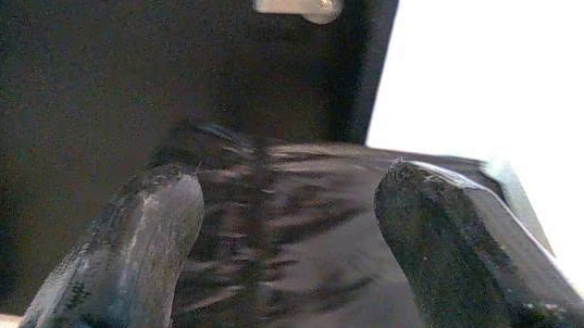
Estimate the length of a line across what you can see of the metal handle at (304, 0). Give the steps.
Actual size ≈ 13.2 cm
Endpoints: (253, 0), (342, 0)
Size in the image = 342 − 253 = 89 px
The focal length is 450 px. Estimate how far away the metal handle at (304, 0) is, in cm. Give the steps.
Distance = focal length × actual size ÷ size in the image = 450 × 13.2 ÷ 89 = 66.7 cm
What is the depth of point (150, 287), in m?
0.070
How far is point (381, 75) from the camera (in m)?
0.668
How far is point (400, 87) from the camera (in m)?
0.639
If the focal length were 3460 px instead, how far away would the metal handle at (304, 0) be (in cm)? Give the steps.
Distance = focal length × actual size ÷ size in the image = 3460 × 13.2 ÷ 89 = 513.2 cm
